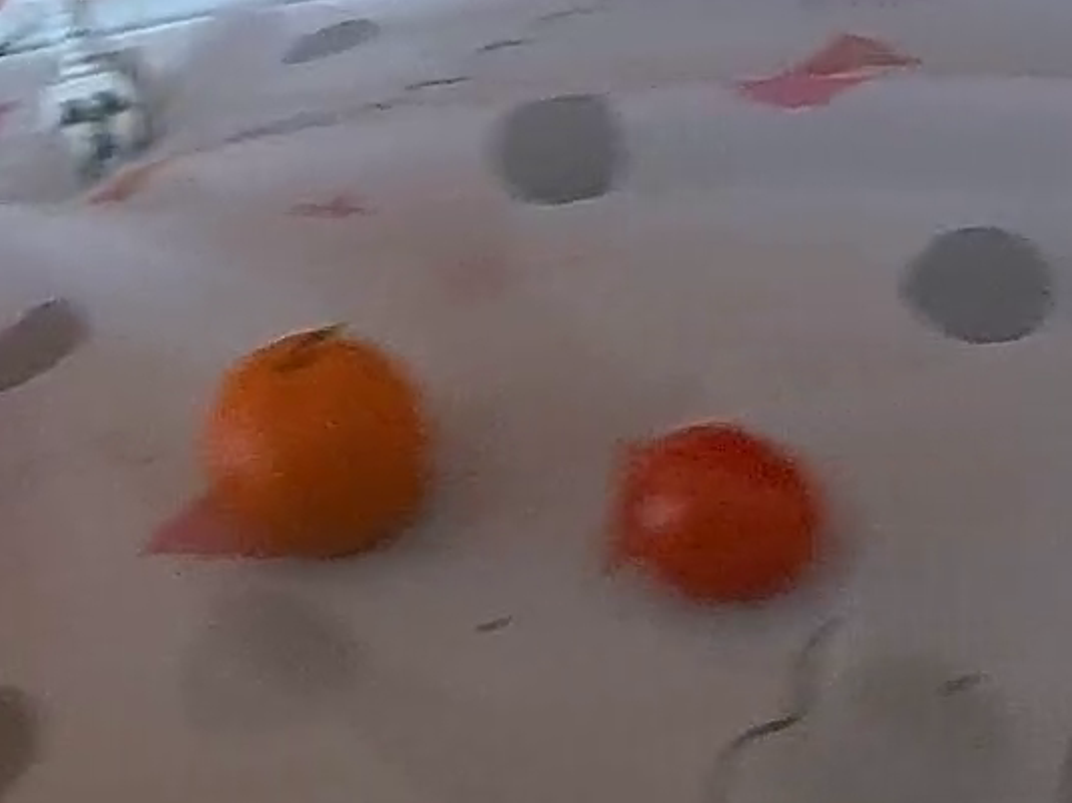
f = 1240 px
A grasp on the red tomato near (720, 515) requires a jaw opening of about 0.031 metres.
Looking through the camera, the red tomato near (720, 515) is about 0.184 metres away.
